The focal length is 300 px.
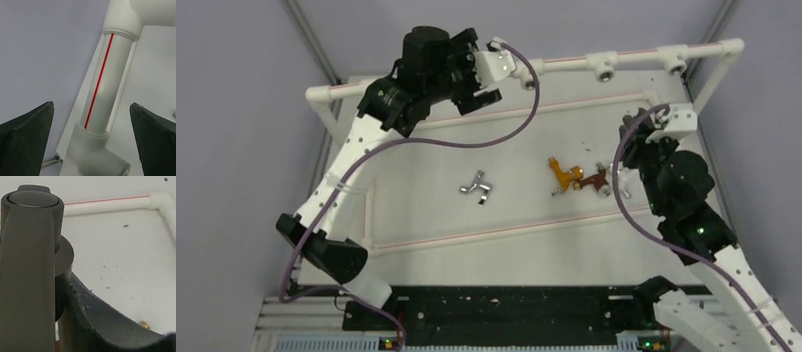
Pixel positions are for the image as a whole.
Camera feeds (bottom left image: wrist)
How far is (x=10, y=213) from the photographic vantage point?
121 mm

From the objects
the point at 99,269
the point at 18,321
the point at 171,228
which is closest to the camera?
the point at 18,321

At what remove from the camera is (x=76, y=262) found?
0.541 metres

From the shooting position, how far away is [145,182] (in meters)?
0.666

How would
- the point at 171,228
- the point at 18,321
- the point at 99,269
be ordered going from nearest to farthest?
the point at 18,321 → the point at 99,269 → the point at 171,228

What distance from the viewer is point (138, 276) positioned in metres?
0.536

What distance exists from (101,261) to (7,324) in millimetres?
467

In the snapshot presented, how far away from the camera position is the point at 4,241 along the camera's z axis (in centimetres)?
10.7

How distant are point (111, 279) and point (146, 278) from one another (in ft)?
0.191

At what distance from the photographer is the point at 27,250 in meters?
0.105

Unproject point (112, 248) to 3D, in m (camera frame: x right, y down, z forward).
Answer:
(0.042, -0.030, 0.563)

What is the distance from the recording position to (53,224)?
0.123 meters

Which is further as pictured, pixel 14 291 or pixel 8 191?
pixel 8 191

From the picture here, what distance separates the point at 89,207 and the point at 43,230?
1.614 feet

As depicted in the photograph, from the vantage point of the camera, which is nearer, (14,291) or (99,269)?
(14,291)

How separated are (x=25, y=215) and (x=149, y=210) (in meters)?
0.529

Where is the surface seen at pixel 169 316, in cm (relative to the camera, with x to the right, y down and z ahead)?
(12.2, 7.9, 50.1)

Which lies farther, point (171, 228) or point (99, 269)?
point (171, 228)

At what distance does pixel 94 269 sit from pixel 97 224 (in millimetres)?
100

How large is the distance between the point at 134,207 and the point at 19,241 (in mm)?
530

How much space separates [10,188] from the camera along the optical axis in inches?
24.68

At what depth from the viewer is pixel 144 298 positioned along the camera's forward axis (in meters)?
0.514

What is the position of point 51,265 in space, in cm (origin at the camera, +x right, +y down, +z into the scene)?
(-1.3, 0.0, 10.2)
